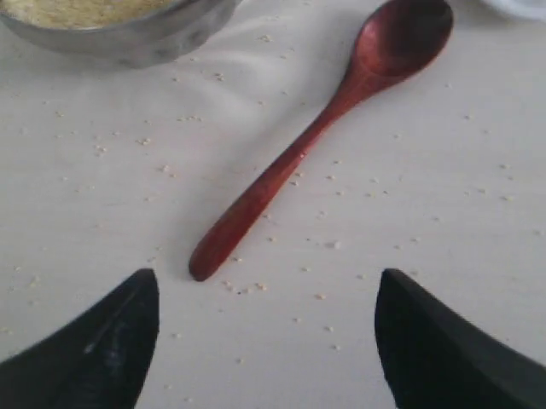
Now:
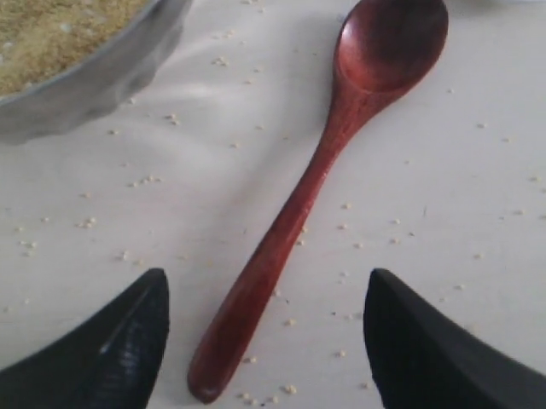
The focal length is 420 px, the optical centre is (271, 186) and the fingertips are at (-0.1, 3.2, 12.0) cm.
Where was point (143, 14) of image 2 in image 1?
out of view
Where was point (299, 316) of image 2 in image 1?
[281, 236]
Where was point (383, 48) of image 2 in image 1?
[394, 42]
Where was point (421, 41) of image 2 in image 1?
[425, 39]
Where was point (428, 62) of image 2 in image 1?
[429, 57]
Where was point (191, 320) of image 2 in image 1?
[200, 223]
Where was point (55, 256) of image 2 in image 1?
[118, 160]
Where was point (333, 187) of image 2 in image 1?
[329, 145]
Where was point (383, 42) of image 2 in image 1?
[395, 37]
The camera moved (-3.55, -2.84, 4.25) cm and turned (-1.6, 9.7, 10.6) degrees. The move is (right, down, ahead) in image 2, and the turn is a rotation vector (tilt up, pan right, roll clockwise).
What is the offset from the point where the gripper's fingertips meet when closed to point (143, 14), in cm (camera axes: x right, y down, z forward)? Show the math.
Match in image 1: out of view, so can't triangulate
Depth ≈ 11.5 cm
Right of the camera = (x − centre x) × depth / focal length = (143 − 271) × 11.5 / 420 = -3.5 cm
Down from the camera = (y − centre y) × depth / focal length = (14 − 186) × 11.5 / 420 = -4.7 cm
From the fingertips = (right, down, depth) − fingertips = (-3.5, -4.7, 11.5) − (-0.1, 3.2, 12.0) = (-3.4, -7.9, -0.5) cm
Between the fingers? no
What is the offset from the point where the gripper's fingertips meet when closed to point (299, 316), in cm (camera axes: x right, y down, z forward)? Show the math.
Match in image 1: (281, 236)
Lens distortion: small
Corrected for the turn = (281, 236) rotated by (1.6, -9.7, -10.6) degrees = (218, 228)
Parallax in y = 228 − 316 = -88 px
Pixels from centre = 228 − 186 = 42 px
Depth = (focal length × move down − pixels from centre × move ahead) / parallax = (420 × (-2.84) − 42 × 4.25) / (-88) = (-1192.8 − 178.5) / (-88) = -1371.3 / (-88) = 15.6 cm
Right of the camera = (x − centre x) × depth / focal length = (299 − 271) × 15.6 / 420 = 1.0 cm
Down from the camera = (y − centre y) × depth / focal length = (316 − 186) × 15.6 / 420 = 4.8 cm
From the fingertips = (right, down, depth) − fingertips = (1.0, 4.8, 15.6) − (-0.1, 3.2, 12.0) = (1.1, 1.6, 3.6) cm
Between the fingers? no
